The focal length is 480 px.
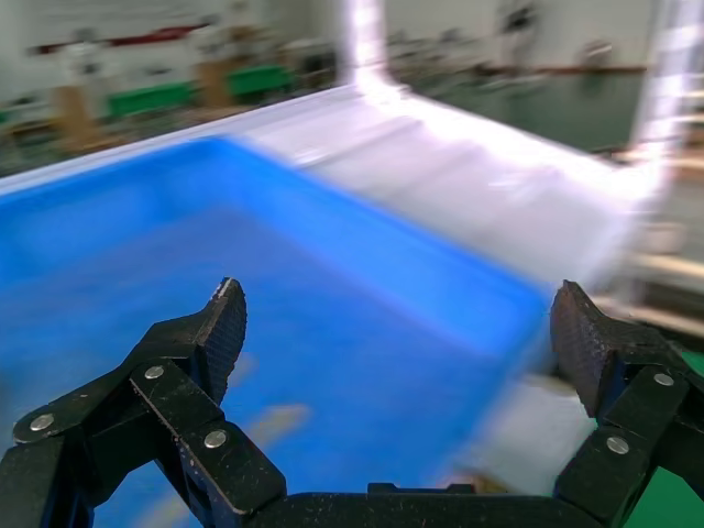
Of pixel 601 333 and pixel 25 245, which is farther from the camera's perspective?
pixel 25 245

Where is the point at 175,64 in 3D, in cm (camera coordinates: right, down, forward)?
(-142.3, -161.5, 394.0)

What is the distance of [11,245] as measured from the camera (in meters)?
0.395

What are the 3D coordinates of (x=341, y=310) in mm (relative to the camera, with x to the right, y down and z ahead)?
(-8, 37, 382)

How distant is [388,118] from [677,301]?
1.988 ft

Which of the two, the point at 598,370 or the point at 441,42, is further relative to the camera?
the point at 441,42

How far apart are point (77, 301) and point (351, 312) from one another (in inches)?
8.57

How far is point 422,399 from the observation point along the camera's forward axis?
31.4 centimetres

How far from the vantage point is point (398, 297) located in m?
0.388

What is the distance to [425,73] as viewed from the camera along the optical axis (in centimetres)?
508.4

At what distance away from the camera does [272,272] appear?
1.378 ft

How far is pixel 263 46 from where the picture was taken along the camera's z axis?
4.336 metres

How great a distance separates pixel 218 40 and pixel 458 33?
92.84 inches

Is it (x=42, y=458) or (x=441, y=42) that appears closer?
(x=42, y=458)

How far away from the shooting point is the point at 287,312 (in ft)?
1.248

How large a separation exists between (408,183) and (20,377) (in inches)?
16.63

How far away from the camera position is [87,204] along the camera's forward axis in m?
0.425

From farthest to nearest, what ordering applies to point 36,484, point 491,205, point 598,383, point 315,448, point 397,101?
point 397,101
point 491,205
point 315,448
point 598,383
point 36,484

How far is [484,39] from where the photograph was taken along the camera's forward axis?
4.776m

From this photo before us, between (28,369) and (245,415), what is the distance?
157mm

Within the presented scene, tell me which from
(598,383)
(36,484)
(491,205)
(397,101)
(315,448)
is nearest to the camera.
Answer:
(36,484)

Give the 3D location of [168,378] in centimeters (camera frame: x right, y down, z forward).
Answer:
(-4.0, 2.5, 10.6)

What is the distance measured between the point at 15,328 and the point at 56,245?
85mm
